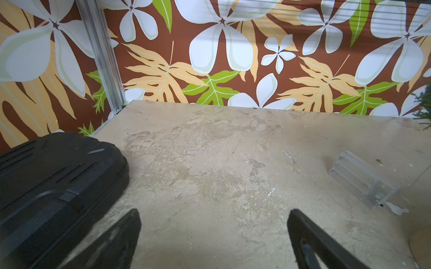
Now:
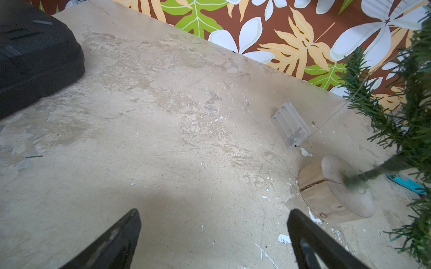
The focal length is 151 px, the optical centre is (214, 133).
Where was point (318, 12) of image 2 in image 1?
[328, 52]
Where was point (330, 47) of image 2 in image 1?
[353, 75]
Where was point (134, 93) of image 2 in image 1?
[177, 187]
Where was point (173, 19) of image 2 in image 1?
[194, 98]
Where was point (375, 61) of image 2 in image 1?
[412, 72]
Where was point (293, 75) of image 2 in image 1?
[323, 111]
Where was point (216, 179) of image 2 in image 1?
out of view
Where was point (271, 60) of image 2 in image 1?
[294, 104]
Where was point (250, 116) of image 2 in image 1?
[303, 176]
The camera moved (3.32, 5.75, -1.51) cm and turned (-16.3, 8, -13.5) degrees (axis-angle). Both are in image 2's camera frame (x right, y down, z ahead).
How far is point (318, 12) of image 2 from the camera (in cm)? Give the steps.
Same point in image 1: (328, 52)
Lens distortion: small, but non-square pixels can throw off triangulation
Estimated depth ≈ 42.3 cm
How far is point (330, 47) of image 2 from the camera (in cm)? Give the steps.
Same point in image 1: (353, 75)
Lens distortion: small, but non-square pixels can throw off triangulation
Estimated depth ≈ 48.5 cm
